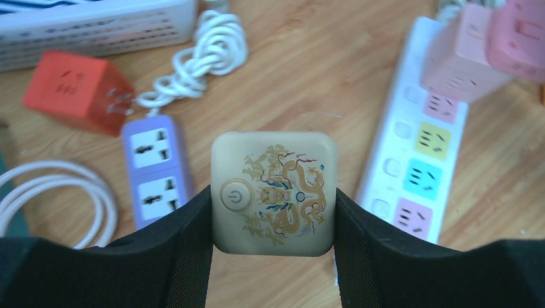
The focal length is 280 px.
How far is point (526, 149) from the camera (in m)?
0.310
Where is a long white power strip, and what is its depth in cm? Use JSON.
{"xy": [97, 28], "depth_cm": 24.8}
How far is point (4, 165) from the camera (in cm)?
28.1
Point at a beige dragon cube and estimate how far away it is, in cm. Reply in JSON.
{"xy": [273, 182], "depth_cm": 12.2}
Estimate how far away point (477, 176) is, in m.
0.300
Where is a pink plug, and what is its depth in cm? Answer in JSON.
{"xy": [460, 76], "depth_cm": 25.6}
